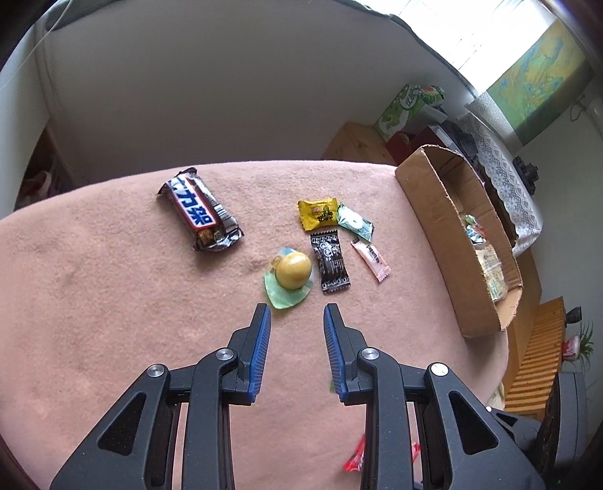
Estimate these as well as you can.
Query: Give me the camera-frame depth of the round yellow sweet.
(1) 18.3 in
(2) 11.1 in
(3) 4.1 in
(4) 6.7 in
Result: 4
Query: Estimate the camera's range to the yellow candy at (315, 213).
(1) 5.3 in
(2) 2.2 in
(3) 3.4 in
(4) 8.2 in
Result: 4
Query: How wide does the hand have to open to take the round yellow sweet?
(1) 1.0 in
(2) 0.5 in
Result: 1
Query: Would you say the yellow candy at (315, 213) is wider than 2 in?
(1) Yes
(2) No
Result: 2
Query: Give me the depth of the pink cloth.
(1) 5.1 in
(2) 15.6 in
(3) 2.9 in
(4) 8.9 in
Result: 1
